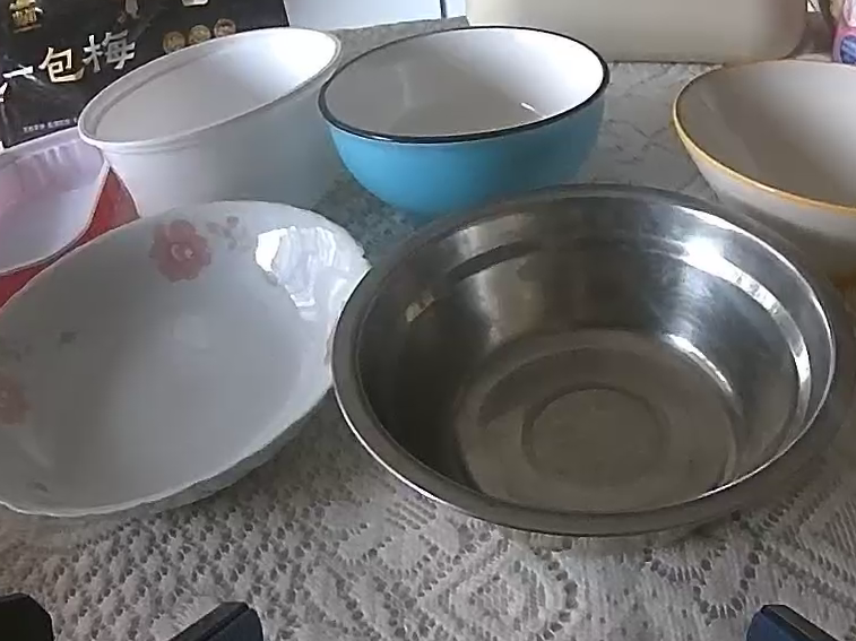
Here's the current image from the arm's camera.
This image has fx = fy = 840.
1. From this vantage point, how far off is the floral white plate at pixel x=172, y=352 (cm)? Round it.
approx. 36 cm
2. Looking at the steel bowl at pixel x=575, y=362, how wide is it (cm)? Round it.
approx. 17 cm
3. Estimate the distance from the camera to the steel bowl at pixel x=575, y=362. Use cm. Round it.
approx. 34 cm
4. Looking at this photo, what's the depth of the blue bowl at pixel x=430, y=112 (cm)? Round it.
approx. 44 cm
